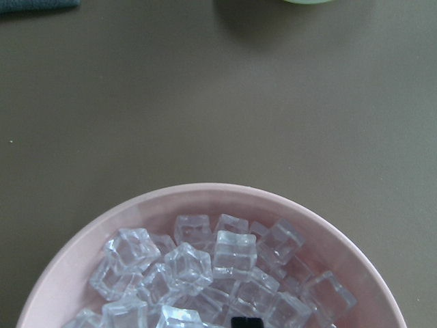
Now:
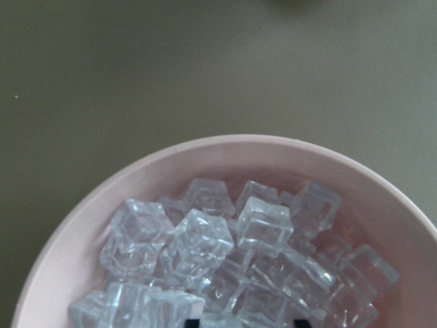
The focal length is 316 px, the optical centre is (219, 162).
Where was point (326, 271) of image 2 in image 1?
[291, 295]
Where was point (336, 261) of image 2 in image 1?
[303, 285]
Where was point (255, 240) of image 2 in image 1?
[224, 269]
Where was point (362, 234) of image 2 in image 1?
[323, 260]
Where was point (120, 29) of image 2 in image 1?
[106, 74]
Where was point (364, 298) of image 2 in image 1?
[326, 319]
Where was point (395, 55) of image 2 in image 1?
[358, 88]
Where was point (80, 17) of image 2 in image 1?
[70, 65]
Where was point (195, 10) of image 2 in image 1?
[173, 55]
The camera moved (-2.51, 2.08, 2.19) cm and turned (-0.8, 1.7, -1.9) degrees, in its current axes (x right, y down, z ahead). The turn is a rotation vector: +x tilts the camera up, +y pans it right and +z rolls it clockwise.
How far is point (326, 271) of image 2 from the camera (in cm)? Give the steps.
Match in image 1: (291, 295)
Lens distortion: small
Corrected for the turn = (291, 295) rotated by (0.8, -1.7, 1.9) degrees = (277, 291)
Shift in x = 277 - 326 = -49 px
Pixels from centre = 277 - 219 = 58 px
Depth = (focal length * move right - pixels from centre * move ahead) / shift = (316 * (-2.51) - 58 * 2.19) / (-49) = (-793.16 - 127.02) / (-49) = -920.18 / (-49) = 18.8 cm
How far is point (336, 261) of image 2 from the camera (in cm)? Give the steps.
Match in image 1: (303, 285)
Lens distortion: small
Corrected for the turn = (303, 285) rotated by (0.8, -1.7, 1.9) degrees = (289, 282)
Shift in x = 289 - 336 = -47 px
Pixels from centre = 289 - 219 = 70 px
Depth = (focal length * move right - pixels from centre * move ahead) / shift = (316 * (-2.51) - 70 * 2.19) / (-47) = (-793.16 - 153.3) / (-47) = -946.46 / (-47) = 20.1 cm
